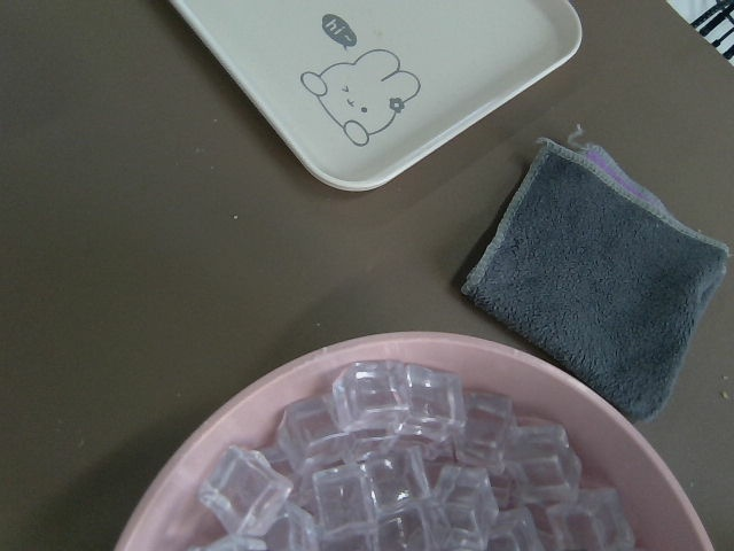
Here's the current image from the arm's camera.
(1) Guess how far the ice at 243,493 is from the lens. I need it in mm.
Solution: About 188 millimeters.
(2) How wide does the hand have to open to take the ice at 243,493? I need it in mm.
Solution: About 29 millimeters.
